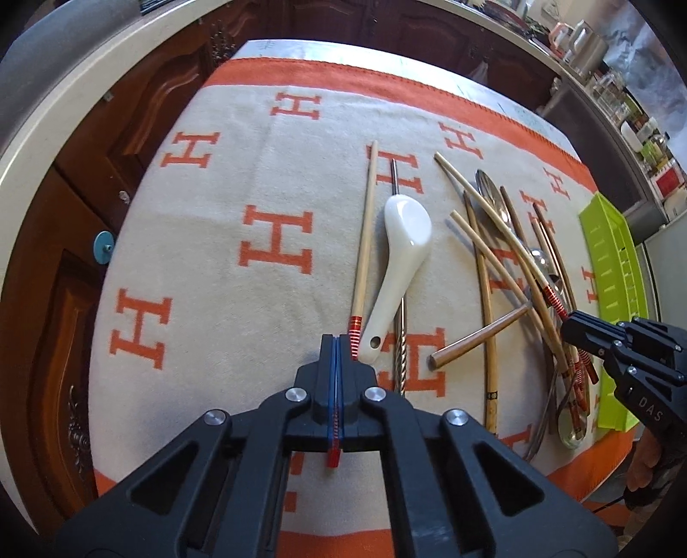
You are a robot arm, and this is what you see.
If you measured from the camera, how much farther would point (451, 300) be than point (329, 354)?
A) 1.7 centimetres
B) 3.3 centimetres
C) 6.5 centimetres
C
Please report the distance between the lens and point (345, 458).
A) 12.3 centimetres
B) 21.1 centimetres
A
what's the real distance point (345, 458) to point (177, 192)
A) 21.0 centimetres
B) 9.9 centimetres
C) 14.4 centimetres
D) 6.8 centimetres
A
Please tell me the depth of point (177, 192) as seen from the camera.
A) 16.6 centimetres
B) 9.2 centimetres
A
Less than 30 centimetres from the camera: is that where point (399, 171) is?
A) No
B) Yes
B
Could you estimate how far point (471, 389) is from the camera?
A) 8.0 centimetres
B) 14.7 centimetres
B
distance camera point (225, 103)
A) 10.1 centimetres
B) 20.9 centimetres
B
